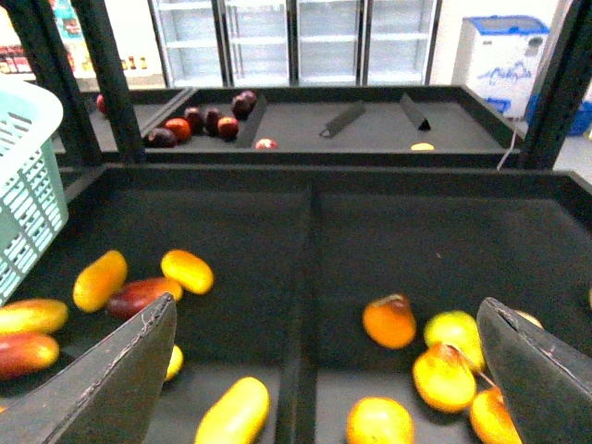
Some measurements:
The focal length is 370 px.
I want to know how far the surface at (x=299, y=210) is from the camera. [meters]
0.897 m
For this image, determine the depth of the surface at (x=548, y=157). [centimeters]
89.8 cm
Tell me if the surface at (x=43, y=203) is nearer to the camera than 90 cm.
Yes
